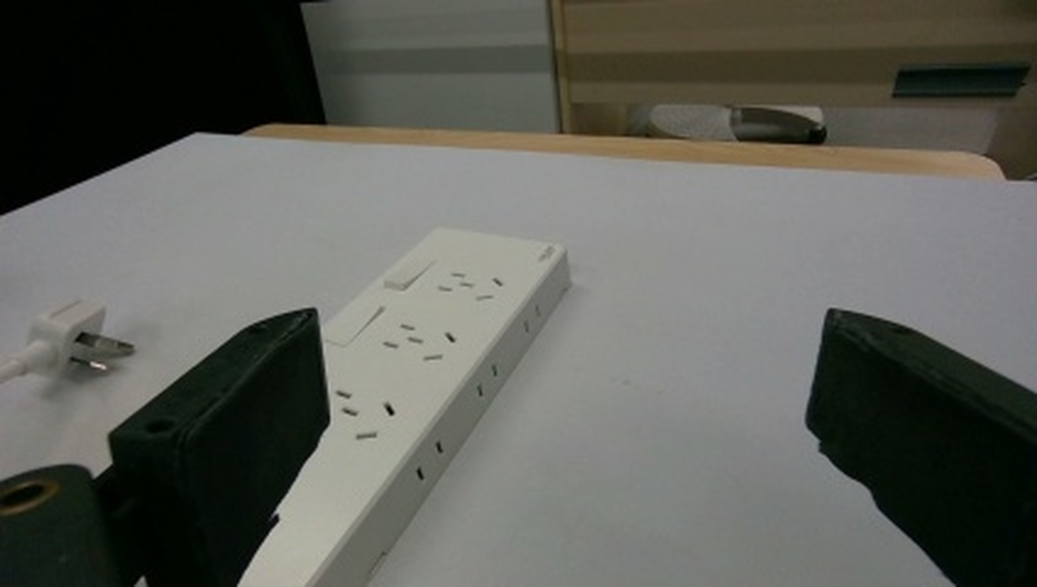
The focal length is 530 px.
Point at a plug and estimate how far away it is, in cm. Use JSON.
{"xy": [67, 341], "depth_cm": 26.7}
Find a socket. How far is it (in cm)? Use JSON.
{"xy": [426, 341], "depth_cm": 23.4}
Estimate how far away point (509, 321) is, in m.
0.239
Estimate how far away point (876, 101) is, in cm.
123.2
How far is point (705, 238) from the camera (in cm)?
31.7
